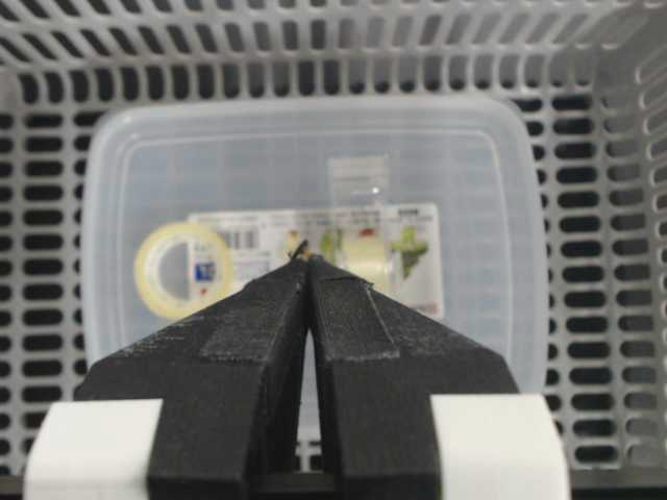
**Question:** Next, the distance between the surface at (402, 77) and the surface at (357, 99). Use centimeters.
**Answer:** Roughly 2.8 centimeters.

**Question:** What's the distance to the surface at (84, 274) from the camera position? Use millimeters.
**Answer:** It's about 304 millimeters away.

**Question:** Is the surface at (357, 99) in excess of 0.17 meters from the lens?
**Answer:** Yes

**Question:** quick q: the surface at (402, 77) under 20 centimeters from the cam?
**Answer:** No

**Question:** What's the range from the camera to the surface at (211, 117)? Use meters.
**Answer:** About 0.322 meters from the camera.

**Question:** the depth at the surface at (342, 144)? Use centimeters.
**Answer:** Somewhere near 32.0 centimeters.

